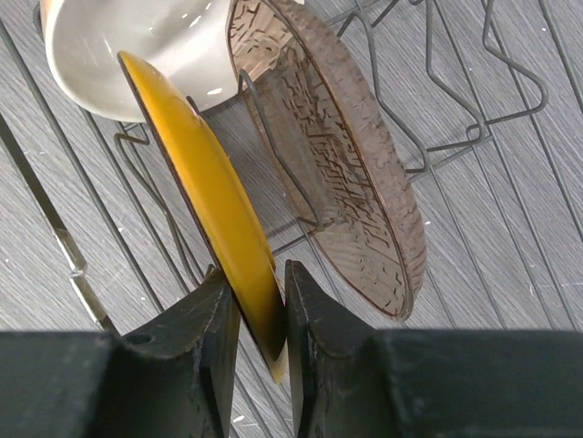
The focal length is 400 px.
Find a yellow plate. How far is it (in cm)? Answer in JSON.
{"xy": [198, 160], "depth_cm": 11.8}
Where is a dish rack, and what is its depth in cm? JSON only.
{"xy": [517, 255], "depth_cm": 28.3}
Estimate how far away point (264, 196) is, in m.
0.266
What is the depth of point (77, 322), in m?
0.267
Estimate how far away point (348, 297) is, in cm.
27.7
